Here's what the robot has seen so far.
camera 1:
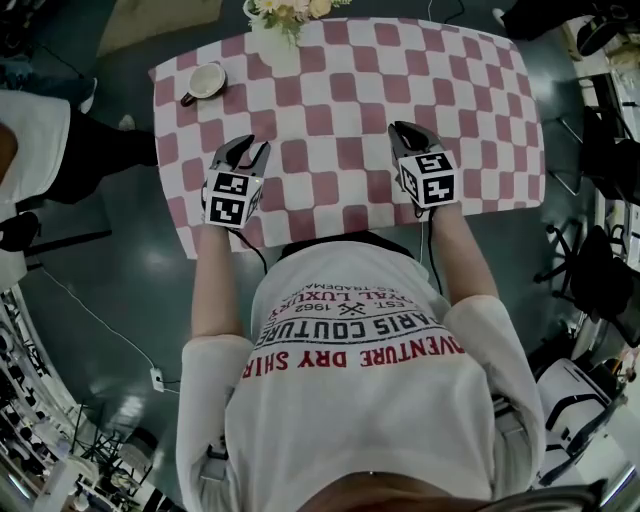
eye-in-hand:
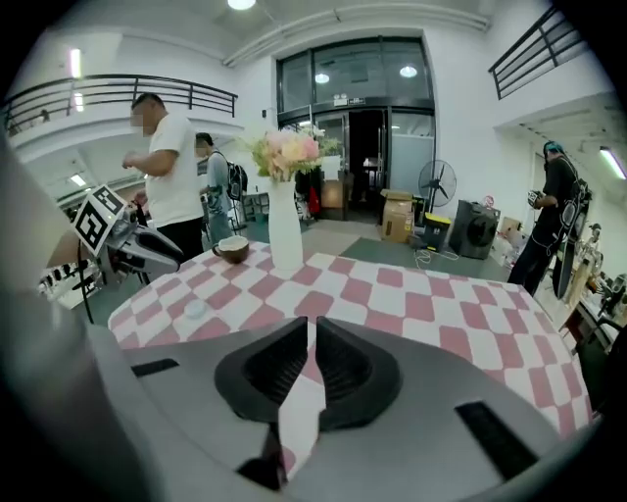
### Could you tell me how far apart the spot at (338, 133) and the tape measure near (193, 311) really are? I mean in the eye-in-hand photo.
11.6 ft

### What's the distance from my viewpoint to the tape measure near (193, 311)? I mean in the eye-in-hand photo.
0.9 ft

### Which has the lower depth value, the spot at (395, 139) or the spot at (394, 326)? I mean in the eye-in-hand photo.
the spot at (394, 326)

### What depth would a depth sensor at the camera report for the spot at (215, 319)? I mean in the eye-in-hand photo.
0.8 ft

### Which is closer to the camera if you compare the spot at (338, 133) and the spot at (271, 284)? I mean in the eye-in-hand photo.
the spot at (271, 284)

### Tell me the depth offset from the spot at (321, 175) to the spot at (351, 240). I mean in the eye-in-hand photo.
-2.3 ft

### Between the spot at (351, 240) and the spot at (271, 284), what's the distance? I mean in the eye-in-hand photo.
7.2 ft

